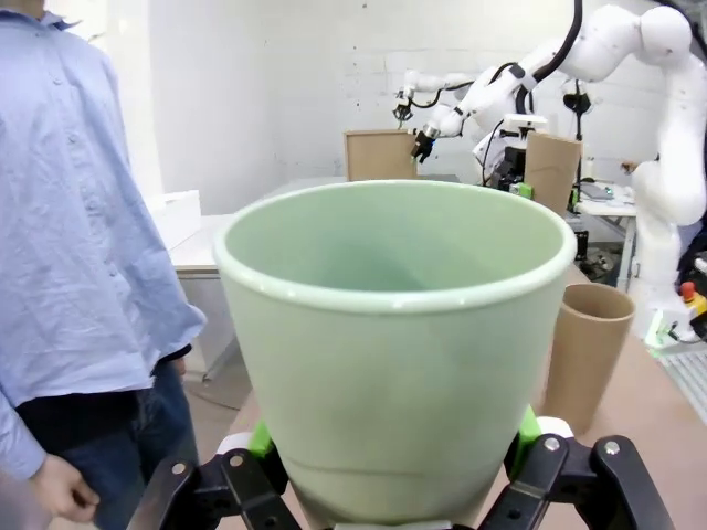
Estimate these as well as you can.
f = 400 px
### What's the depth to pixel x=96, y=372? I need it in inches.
approx. 16.2 in

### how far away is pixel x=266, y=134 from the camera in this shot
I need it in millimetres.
approx. 2974 mm

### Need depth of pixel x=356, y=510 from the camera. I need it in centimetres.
approx. 8.5 cm

